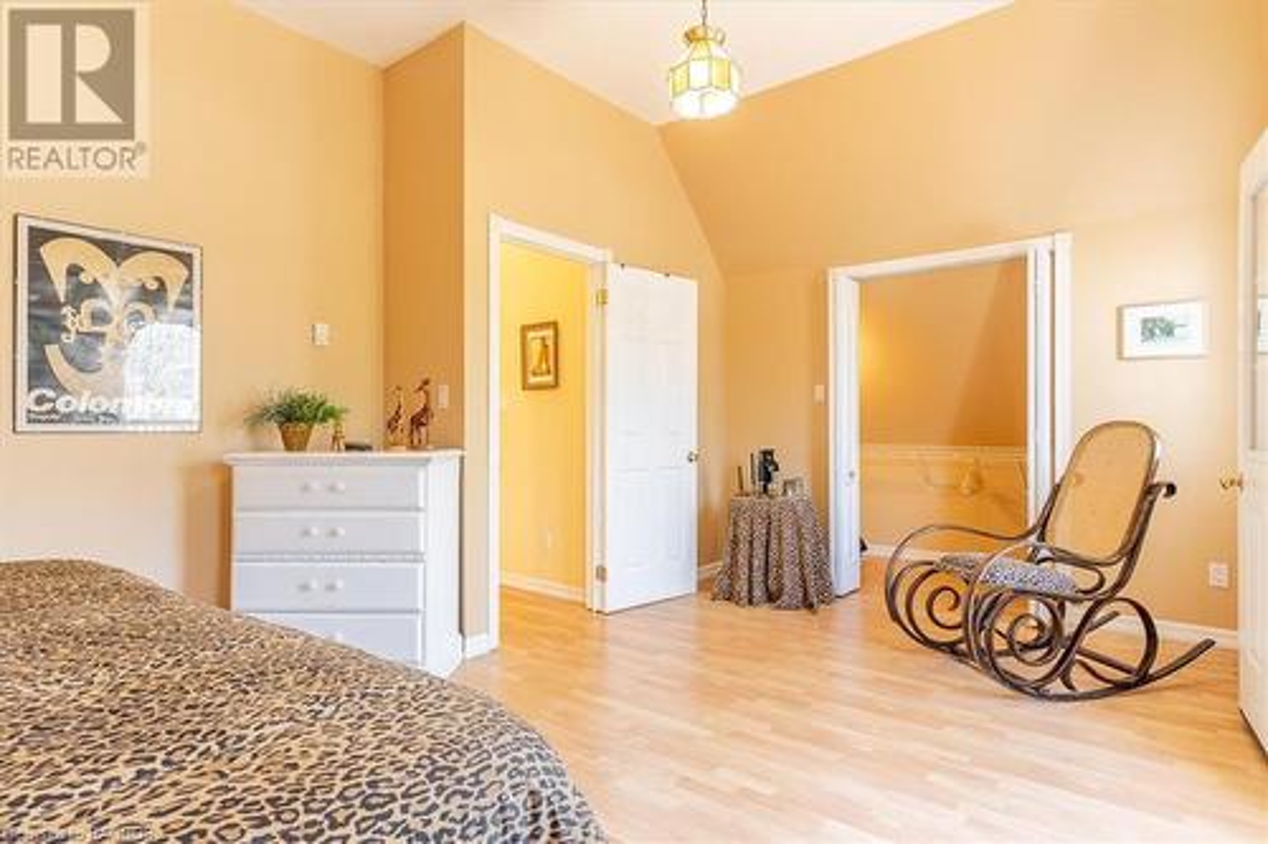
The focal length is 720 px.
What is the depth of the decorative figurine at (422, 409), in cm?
348.2
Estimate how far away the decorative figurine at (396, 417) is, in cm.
362.9
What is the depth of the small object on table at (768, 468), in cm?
455.9
